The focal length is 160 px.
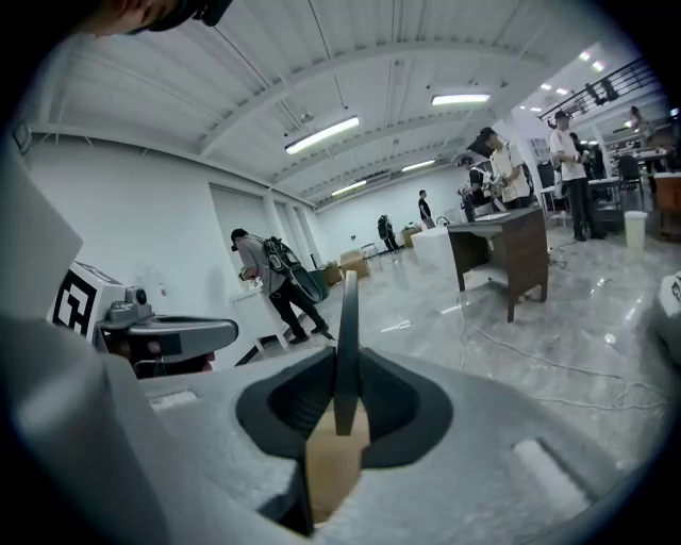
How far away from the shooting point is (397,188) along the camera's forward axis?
4.558 m

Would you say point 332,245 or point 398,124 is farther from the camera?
point 332,245

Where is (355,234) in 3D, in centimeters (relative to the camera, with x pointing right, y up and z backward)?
(30.2, 100.2, -490.8)

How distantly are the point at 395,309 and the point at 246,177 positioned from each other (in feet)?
10.846

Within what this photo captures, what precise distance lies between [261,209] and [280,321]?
8.564 ft

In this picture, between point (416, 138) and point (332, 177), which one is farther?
point (332, 177)

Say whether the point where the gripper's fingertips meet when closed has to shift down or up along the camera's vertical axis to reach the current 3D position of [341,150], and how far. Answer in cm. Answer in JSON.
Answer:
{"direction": "up", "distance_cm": 243.1}

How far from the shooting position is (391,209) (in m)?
4.673

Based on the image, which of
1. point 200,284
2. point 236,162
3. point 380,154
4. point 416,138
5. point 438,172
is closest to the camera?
point 200,284

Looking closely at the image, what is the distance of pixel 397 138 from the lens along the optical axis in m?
3.131

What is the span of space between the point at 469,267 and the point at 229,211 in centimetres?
355.0

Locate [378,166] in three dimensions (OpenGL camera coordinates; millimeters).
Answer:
(929, 2914, -4193)

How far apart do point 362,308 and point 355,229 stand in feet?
10.451

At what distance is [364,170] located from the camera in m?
4.282

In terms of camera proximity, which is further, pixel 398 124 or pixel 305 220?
pixel 305 220

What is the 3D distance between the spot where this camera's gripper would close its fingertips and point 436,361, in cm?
116.7

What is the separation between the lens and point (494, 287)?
1.342 meters

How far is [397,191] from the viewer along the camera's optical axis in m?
4.568

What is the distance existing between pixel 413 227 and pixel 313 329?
4337mm

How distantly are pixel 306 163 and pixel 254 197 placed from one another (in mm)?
1344

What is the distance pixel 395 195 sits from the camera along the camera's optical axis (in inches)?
180.97

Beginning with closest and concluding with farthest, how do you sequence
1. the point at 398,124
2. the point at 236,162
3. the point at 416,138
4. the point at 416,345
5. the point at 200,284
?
the point at 416,345, the point at 200,284, the point at 236,162, the point at 398,124, the point at 416,138

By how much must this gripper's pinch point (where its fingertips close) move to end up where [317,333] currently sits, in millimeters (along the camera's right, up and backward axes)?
(-353, -788, -1826)

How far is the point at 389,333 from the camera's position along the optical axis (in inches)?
56.35

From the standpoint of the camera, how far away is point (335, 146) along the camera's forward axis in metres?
2.861

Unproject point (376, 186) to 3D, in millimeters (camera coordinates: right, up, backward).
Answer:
(920, 2468, -4616)

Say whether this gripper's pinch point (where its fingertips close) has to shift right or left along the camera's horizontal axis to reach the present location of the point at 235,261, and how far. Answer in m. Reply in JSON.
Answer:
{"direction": "left", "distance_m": 1.668}
